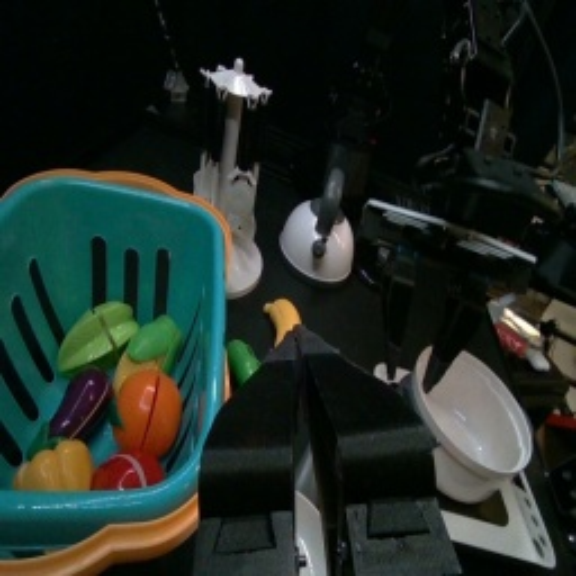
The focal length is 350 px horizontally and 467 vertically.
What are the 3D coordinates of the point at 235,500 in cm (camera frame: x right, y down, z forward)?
(-1.1, 3.1, 6.9)

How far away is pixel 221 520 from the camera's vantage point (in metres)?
0.07

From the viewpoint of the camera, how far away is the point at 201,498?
0.07 meters

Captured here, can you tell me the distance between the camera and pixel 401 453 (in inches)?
2.81

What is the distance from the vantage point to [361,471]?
0.07 meters

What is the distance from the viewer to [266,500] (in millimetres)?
70

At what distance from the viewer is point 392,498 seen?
0.233 feet

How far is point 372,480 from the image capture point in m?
0.07

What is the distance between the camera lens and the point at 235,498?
0.228ft

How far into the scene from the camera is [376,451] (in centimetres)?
7.1
